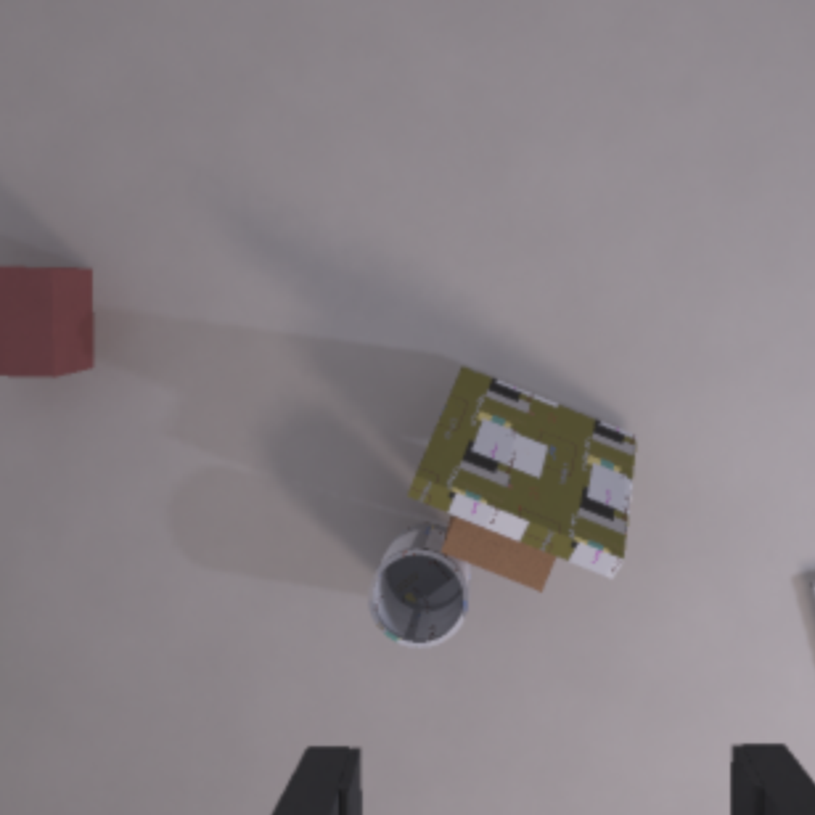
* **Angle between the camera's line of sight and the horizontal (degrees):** 78°
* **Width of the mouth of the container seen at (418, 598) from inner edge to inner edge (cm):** 4.7 centimetres
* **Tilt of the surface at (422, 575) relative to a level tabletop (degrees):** 0°
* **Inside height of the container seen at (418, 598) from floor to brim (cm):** 4.7 centimetres
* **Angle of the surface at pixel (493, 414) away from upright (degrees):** 28°
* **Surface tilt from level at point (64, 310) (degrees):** 88°
